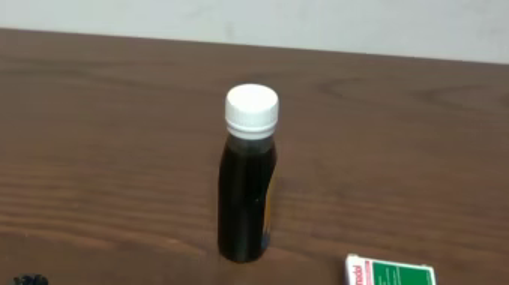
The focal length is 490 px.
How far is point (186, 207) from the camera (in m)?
0.361
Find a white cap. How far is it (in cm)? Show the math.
Position in the image: (251, 99)
Opposite edges: (252, 84), (252, 138)
Span in the image = 138 − 84 = 54 px
True span ≈ 3.1 cm
Depth = focal length × true span / span in the image = 490 × 3.1 / 54 = 28.1 cm
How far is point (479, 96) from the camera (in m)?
0.542
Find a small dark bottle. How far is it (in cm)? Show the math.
Position in the image: (248, 162)
Opposite edges: (219, 170), (272, 175)
Span in the image = √((272 − 219)² + (175 − 170)²) = 53 px
True span ≈ 3.1 cm
Depth = focal length × true span / span in the image = 490 × 3.1 / 53 = 28.7 cm
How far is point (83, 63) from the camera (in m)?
0.555
